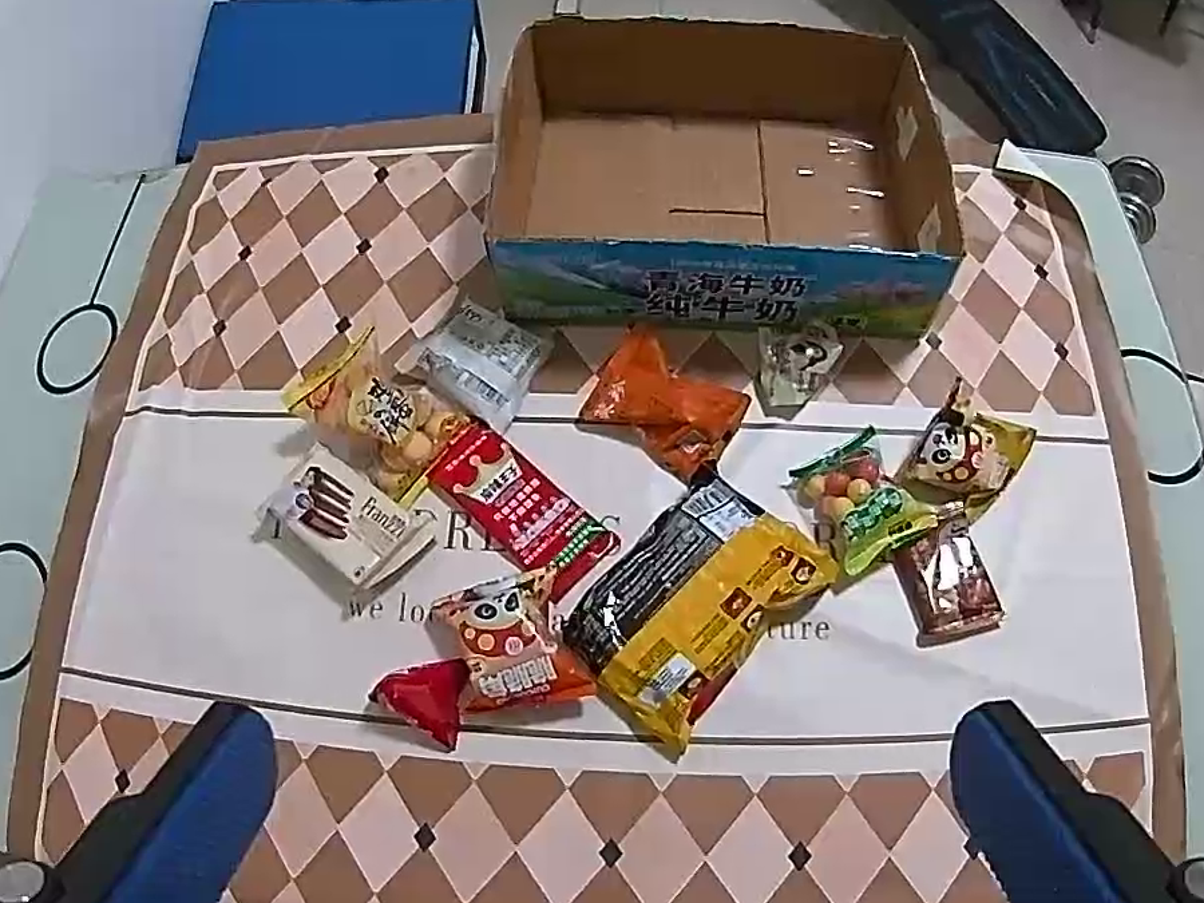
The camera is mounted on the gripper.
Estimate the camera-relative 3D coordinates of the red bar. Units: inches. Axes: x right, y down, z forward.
(-2.3, 1.6, 23.0)
